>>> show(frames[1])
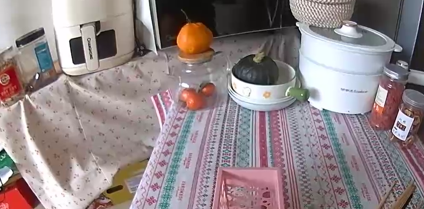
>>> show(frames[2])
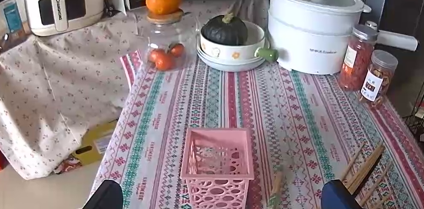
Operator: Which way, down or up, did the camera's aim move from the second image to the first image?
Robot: up
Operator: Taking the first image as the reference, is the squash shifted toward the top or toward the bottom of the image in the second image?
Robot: toward the top
